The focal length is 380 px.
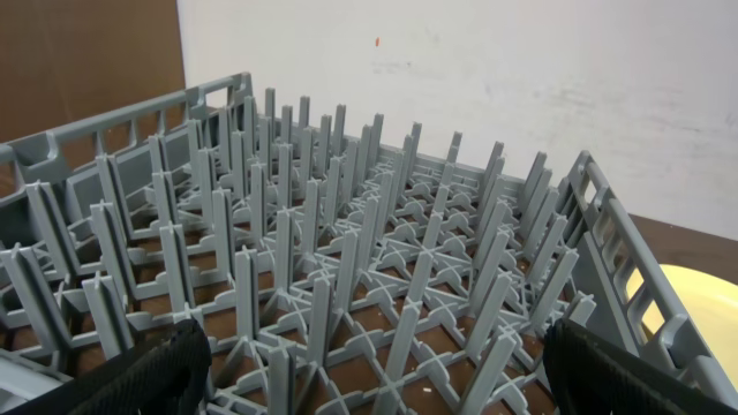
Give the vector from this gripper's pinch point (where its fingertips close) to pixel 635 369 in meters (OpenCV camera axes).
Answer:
(0.050, -0.004, -0.027)

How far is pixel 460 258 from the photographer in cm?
39.2

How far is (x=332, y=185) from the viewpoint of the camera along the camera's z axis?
15.42 inches

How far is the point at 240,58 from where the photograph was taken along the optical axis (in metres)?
0.63

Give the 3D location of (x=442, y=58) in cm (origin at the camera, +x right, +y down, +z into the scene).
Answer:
(10.2, -21.8, 54.3)

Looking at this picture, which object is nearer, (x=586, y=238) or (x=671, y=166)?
(x=586, y=238)

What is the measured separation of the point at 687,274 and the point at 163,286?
536 mm

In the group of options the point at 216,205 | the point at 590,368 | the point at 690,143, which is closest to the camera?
the point at 590,368

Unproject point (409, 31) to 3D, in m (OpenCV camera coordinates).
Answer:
(0.054, -0.255, 0.539)

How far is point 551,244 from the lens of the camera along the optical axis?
1.180 ft

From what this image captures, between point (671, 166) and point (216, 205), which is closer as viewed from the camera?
point (216, 205)

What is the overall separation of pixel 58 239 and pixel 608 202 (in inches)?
18.70

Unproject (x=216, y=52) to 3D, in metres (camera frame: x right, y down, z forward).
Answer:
(-0.268, -0.268, 0.639)

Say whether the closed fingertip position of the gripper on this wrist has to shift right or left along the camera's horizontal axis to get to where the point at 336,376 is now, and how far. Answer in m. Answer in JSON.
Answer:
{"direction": "left", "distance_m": 0.024}

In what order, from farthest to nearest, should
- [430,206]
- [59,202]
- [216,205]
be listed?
[430,206], [59,202], [216,205]

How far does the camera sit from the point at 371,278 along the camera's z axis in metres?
0.34

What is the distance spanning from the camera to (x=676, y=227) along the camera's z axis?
0.55 meters

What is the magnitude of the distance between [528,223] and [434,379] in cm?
24.8

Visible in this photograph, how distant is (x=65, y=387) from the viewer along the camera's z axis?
0.06 meters

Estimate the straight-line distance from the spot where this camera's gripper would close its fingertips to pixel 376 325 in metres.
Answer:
0.22

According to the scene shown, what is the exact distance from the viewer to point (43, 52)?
1.478ft

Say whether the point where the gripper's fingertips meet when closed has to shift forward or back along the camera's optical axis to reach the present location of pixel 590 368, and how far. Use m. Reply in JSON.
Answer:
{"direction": "back", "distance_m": 0.021}

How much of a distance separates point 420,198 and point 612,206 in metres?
0.22

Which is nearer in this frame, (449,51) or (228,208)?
(228,208)

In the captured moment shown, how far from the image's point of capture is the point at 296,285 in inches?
12.58

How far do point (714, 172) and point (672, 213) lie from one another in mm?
75

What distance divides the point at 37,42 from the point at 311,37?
1.123 feet
